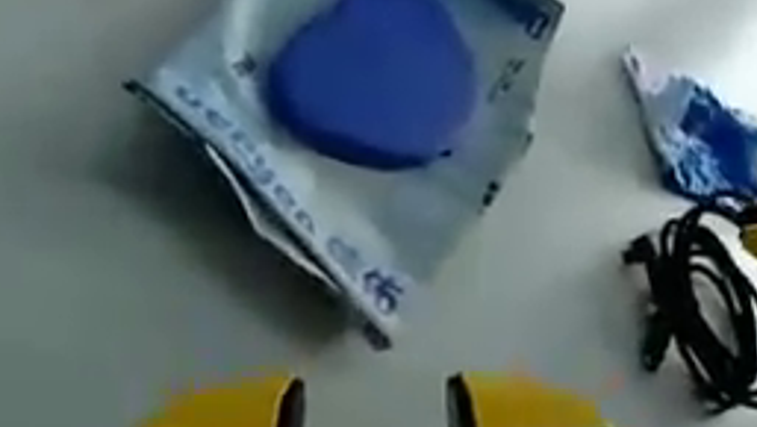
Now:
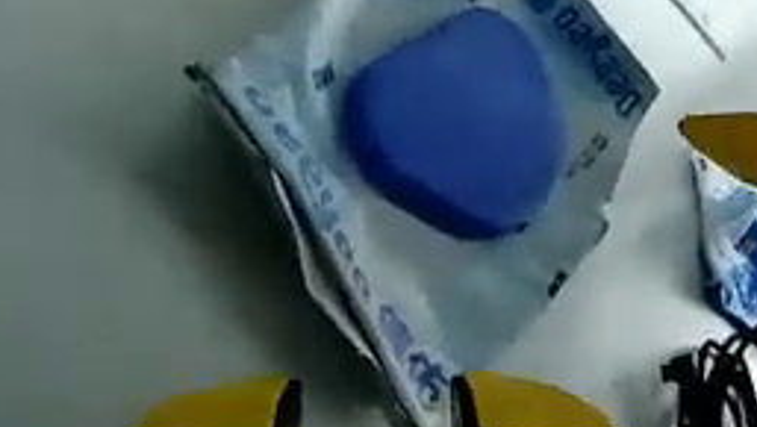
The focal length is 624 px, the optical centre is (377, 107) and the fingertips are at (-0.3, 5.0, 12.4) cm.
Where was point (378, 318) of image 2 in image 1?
[327, 248]
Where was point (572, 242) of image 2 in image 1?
[500, 156]
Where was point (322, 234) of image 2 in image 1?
[262, 188]
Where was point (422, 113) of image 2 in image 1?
[338, 76]
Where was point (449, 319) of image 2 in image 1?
[395, 239]
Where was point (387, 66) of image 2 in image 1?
[300, 44]
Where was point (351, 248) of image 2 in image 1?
[292, 196]
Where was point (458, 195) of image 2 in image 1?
[383, 137]
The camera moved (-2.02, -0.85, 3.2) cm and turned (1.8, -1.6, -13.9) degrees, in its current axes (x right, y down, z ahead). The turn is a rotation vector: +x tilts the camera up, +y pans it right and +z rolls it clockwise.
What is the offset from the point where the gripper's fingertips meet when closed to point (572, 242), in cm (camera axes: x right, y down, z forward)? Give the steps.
Match in image 1: (500, 156)
Lens distortion: too large to triangulate
Depth by eye ≈ 20.9 cm
Right of the camera ≈ 6.9 cm
Down from the camera ≈ 4.8 cm
Offset = (right, down, depth) - fingertips = (6.9, 4.8, 20.9) - (-0.3, 5.0, 12.4) = (7.2, -0.2, 8.5) cm
Between the fingers? no
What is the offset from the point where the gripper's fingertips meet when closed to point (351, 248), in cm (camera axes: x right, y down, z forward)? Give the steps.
Match in image 1: (292, 196)
Lens distortion: small
Without the rotation = (292, 196) rotated by (-1.8, 1.6, 13.9) degrees = (288, 195)
Shift in x = 288 - 351 = -63 px
Pixels from centre = 288 - 377 = -89 px
Depth = (focal length * move right - pixels from centre * move ahead) / shift = (624 * (-2.02) - (-89) * 3.2) / (-63) = (-1260.48 - (-284.8)) / (-63) = -975.68 / (-63) = 15.5 cm
Right of the camera = (x - centre x) * depth / focal length = (351 - 377) * 15.5 / 624 = -0.6 cm
Down from the camera = (y - centre y) * depth / focal length = (248 - 107) * 15.5 / 624 = 3.5 cm
Offset = (right, down, depth) - fingertips = (-0.6, 3.5, 15.5) - (-0.3, 5.0, 12.4) = (-0.3, -1.5, 3.1) cm
Between the fingers? no
